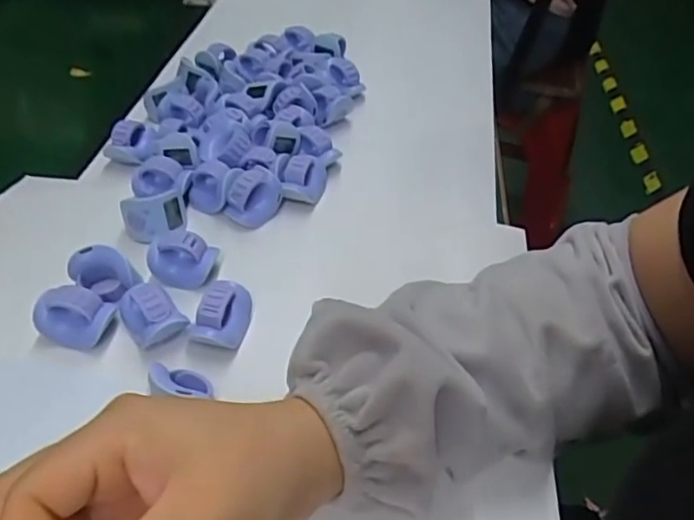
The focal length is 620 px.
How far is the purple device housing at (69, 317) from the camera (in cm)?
35.2
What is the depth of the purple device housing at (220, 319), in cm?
35.7
